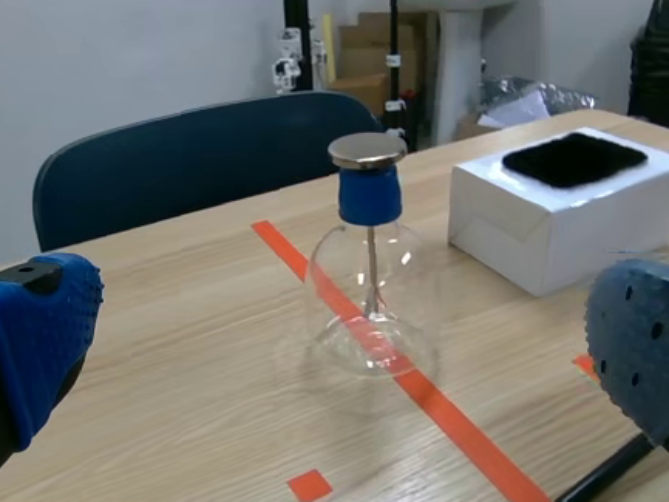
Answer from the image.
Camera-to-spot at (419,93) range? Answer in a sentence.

The spot at (419,93) lies at roughly 266.6 centimeters from the camera.

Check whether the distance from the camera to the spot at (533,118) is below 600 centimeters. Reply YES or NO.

YES

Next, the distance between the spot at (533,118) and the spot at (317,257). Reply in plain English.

Straight-line distance, the spot at (533,118) to the spot at (317,257): 212.6 centimeters.

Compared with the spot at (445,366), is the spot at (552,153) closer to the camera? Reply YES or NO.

NO

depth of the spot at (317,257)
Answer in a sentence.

The camera is separated from the spot at (317,257) by 40.9 centimeters.

